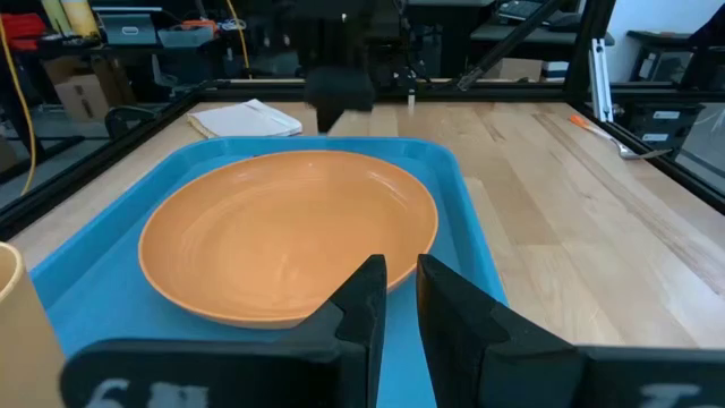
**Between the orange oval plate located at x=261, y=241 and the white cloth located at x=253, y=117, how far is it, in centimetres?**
~34.9 centimetres.

